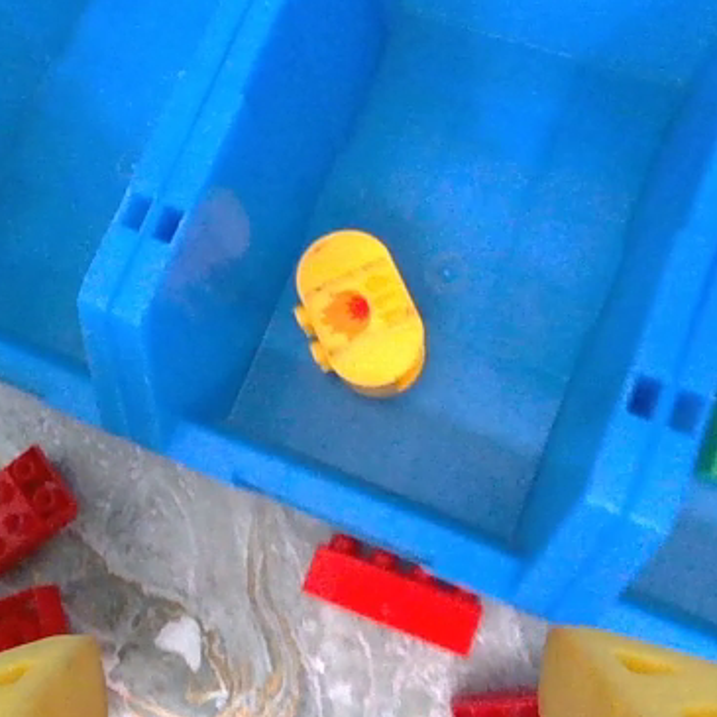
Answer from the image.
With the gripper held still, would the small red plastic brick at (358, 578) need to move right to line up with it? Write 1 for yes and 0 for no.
0

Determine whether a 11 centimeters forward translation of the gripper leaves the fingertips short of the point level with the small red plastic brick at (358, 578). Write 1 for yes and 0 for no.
1

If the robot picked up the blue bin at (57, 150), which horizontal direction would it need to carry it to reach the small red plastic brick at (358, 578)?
Right

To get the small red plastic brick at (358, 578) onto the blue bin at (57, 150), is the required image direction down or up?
Up

